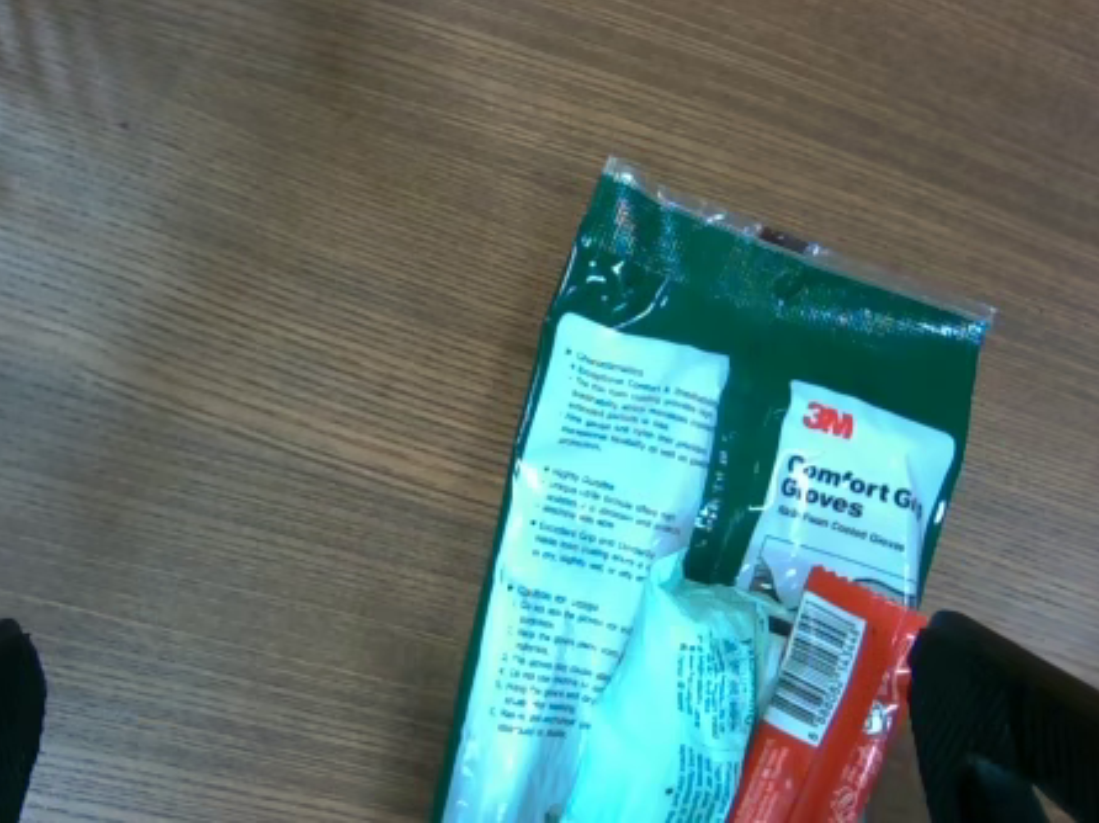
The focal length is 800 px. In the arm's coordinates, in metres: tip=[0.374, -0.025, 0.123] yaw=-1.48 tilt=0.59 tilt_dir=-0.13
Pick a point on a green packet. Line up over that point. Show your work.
Green packet: pixel (747, 420)
Spot straight below the gripper: (421, 554)
Offset right in the image ≈ 0.091 m
Offset up in the image ≈ 0.040 m
Image right, in the arm's axes = (cos(yaw), sin(yaw)) = (cos(-1.48), sin(-1.48)) = (0.091, -0.996)
Image up, in the arm's axes = (-sin(yaw), cos(yaw)) = (0.996, 0.091)
Move = offset right · image right + offset up · image up = 0.091 · (0.091, -0.996) + 0.040 · (0.996, 0.091) = (0.048, -0.087) m
Target = tip + move = (0.374, -0.025) + (0.048, -0.087) = (0.422, -0.112) m
Distance to move = √(0.048² + (-0.087)²) = 0.099 m
Lined up already (within 0.02 m)? 0.099 ≥ 0.02, so no
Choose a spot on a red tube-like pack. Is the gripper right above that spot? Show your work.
Red tube-like pack: pixel (841, 698)
Spot straight below the gripper: (421, 554)
Offset right in the image ≈ 0.095 m
Offset up in the image ≈ -0.028 m
Image right, in the arm's axes = (cos(yaw), sin(yaw)) = (cos(-1.48), sin(-1.48)) = (0.091, -0.996)
Image up, in the arm's axes = (-sin(yaw), cos(yaw)) = (0.996, 0.091)
Move = offset right · image right + offset up · image up = 0.095 · (0.091, -0.996) + (-0.028) · (0.996, 0.091) = (-0.019, -0.097) m
Target = tip + move = (0.374, -0.025) + (-0.019, -0.097) = (0.355, -0.122) m
Distance to move = √((-0.019)² + (-0.097)²) = 0.099 m
Lined up (within 0.02 m)? 0.099 ≥ 0.02, so no
